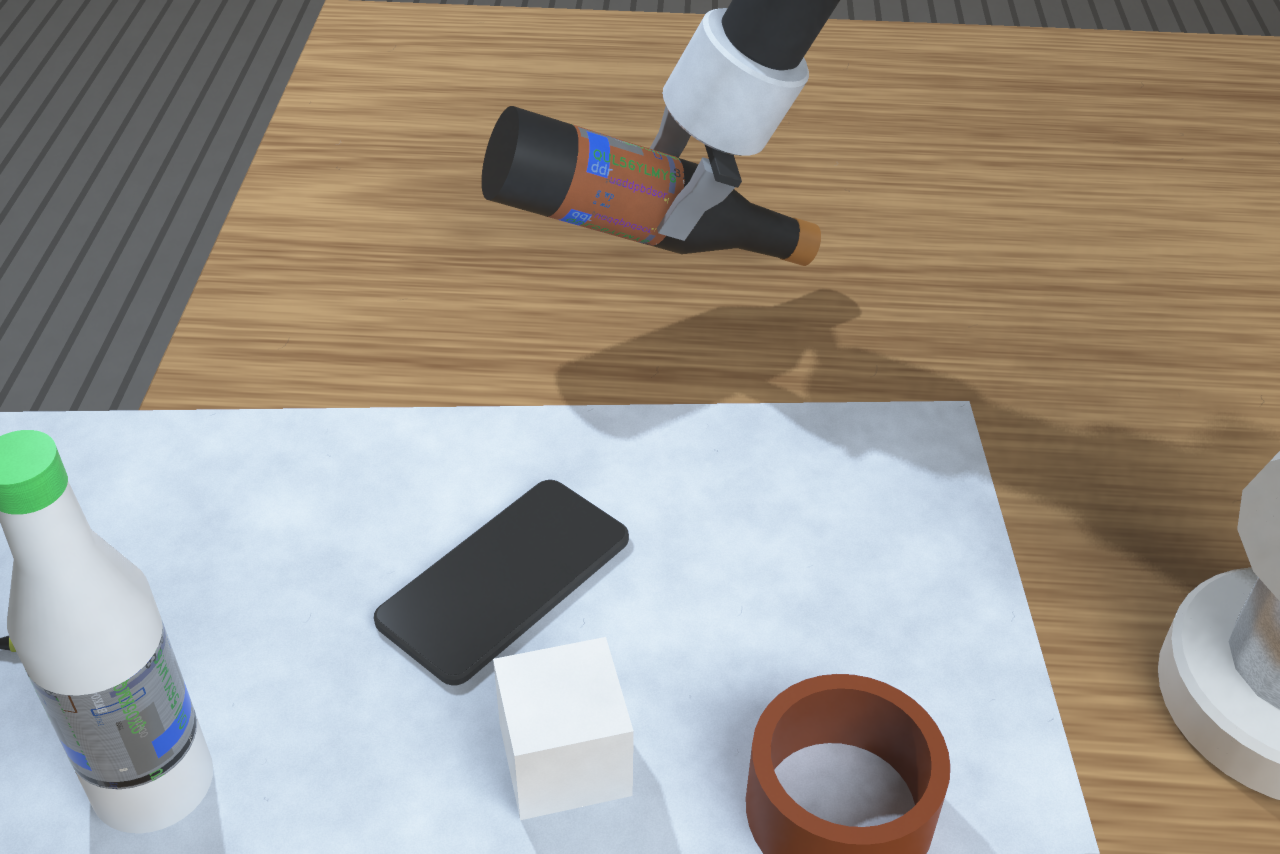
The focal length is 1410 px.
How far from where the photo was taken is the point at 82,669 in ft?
1.956

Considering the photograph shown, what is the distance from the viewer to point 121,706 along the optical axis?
2.037 feet

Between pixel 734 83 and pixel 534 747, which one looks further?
pixel 734 83

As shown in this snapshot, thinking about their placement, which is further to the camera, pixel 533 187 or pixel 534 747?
pixel 533 187

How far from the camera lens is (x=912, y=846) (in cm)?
65.2

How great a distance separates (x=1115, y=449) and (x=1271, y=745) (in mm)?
243

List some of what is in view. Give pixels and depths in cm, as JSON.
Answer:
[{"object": "block", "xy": [564, 727], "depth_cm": 66.7}, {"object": "bottle", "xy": [624, 190], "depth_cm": 88.2}]

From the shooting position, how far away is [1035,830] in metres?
0.694

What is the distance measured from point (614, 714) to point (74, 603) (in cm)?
24.8

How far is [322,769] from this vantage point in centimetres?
71.4

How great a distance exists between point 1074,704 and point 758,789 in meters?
0.197

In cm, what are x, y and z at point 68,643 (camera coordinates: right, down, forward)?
(-23.8, 9.0, 58.8)

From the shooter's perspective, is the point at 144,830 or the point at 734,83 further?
the point at 734,83

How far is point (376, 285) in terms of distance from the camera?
3.270 feet

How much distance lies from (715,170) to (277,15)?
2.451 m

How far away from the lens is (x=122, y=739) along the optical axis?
2.083 ft

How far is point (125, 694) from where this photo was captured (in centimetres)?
61.8

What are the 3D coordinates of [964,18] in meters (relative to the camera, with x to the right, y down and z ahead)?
(0.705, -0.887, 3.062)
